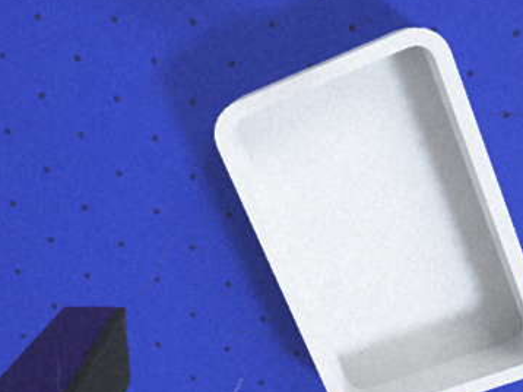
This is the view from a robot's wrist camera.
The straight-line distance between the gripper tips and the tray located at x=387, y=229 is 7cm.
